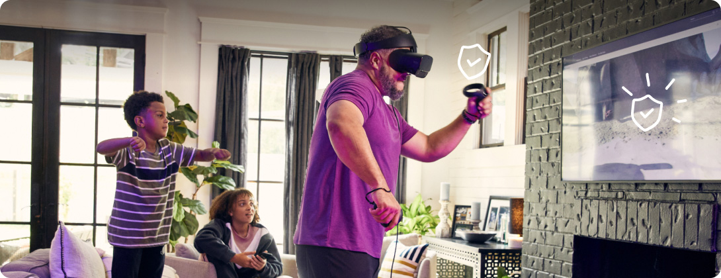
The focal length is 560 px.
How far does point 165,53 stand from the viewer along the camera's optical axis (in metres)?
5.23

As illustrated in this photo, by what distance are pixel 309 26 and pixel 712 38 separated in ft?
12.9

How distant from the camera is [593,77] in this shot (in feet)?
9.75

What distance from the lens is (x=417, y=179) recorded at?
5.80m

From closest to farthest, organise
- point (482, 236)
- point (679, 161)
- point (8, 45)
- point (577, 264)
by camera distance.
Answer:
point (679, 161) < point (577, 264) < point (482, 236) < point (8, 45)

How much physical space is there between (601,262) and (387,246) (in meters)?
1.46

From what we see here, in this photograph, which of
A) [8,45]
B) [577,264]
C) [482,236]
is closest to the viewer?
[577,264]

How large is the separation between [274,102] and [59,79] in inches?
77.1

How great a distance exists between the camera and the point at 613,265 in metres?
3.05

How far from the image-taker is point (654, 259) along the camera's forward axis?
9.35ft

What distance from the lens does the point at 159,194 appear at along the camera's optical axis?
238 cm

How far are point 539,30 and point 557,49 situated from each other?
0.25 metres

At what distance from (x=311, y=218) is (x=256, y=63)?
4605 mm

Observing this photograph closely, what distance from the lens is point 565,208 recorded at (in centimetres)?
314

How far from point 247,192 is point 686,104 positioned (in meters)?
2.56

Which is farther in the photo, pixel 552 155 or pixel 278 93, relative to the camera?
pixel 278 93

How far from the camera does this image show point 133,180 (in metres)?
2.32

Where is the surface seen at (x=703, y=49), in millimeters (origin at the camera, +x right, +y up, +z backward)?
(1416, 370, -2330)

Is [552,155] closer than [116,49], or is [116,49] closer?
[552,155]

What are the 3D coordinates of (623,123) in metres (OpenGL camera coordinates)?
(1.27, 0.08, -2.73)

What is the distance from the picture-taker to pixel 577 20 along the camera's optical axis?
10.2 ft

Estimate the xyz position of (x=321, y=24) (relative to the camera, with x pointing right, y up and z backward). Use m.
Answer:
(-0.39, 1.15, -5.68)

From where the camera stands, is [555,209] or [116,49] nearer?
[555,209]
